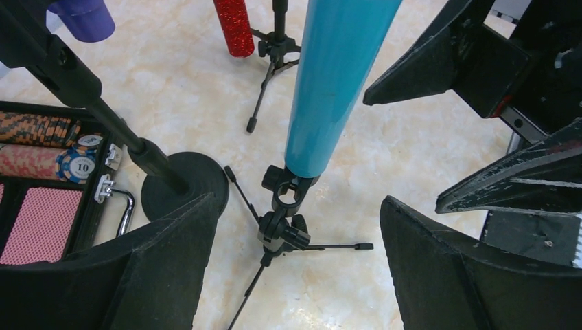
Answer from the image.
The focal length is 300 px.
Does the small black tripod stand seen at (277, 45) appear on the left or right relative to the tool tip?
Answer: left
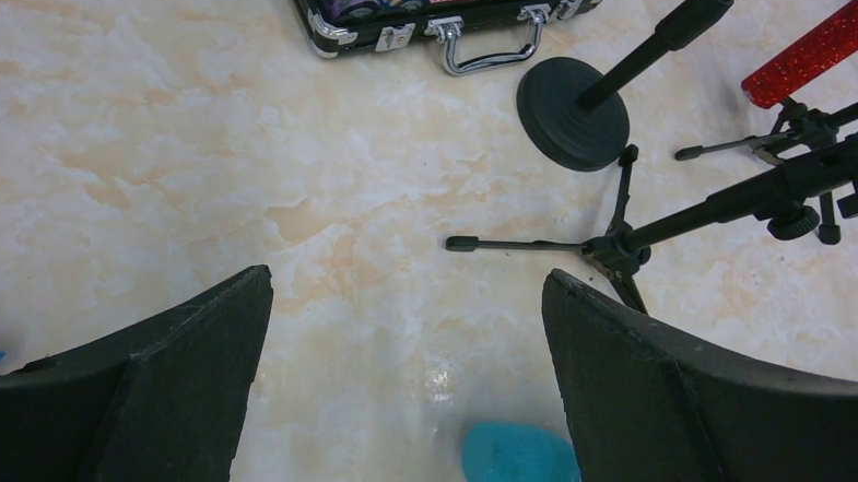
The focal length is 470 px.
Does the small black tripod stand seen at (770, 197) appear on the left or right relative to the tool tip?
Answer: right
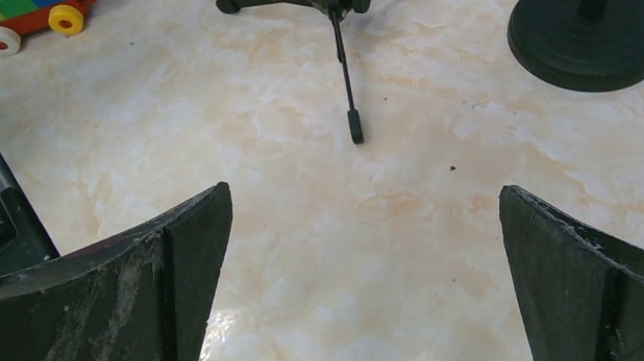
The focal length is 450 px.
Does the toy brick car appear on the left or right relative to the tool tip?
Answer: left
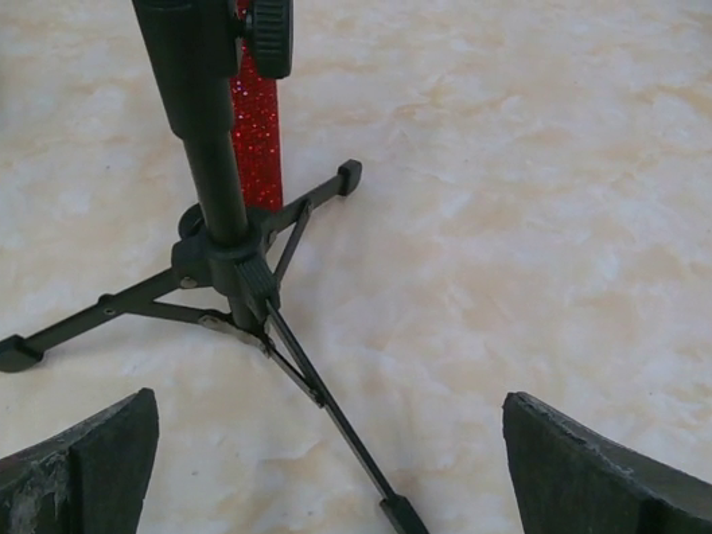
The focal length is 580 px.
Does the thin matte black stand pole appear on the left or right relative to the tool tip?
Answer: left
